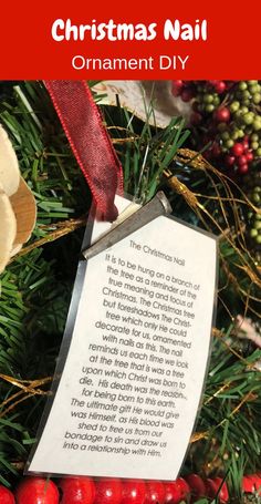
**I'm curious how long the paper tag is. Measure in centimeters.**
10.2 cm.

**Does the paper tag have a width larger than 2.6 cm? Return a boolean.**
True

